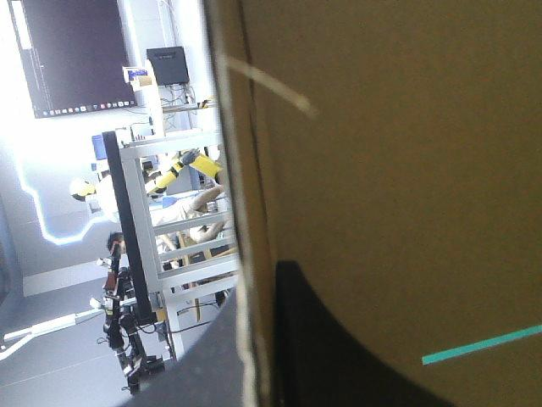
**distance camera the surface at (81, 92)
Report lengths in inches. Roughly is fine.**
218 in.

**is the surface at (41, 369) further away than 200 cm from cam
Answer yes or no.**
Yes.

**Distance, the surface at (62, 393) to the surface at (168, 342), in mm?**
1648 mm.

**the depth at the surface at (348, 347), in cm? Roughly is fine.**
7 cm.

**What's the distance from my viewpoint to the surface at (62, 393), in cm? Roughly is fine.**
360 cm.

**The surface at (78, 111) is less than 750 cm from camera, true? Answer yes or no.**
Yes.

